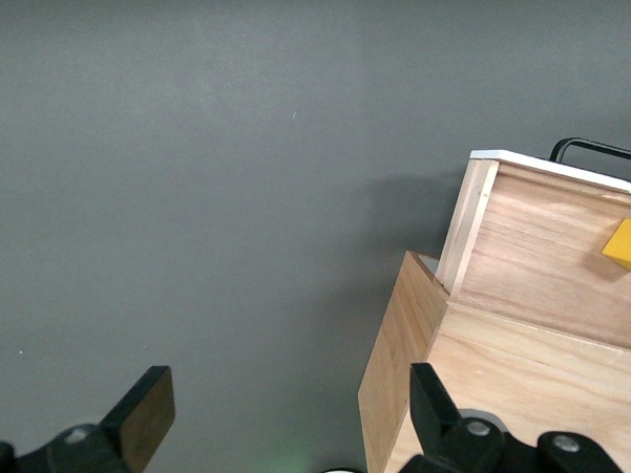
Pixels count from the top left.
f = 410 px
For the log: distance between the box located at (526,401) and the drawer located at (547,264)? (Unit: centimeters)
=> The distance is about 16.1 centimeters.
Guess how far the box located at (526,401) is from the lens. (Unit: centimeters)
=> Depth: 42.6 centimeters.
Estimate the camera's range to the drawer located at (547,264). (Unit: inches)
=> Roughly 19.0 inches.
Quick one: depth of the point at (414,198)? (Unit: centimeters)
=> Close to 59.0 centimeters.
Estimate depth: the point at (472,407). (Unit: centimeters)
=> I'd estimate 42.9 centimeters.
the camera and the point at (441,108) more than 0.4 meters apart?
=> yes
